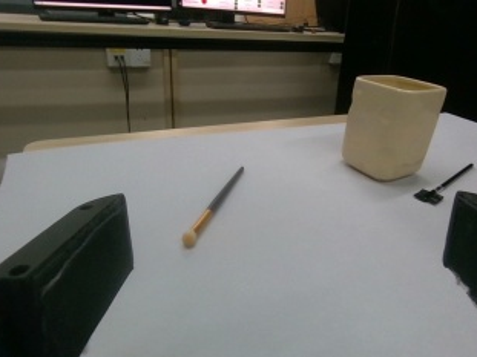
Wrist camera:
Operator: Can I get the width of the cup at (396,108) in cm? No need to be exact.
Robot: Maybe 10 cm.
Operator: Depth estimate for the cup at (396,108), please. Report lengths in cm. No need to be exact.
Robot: That's 36 cm.
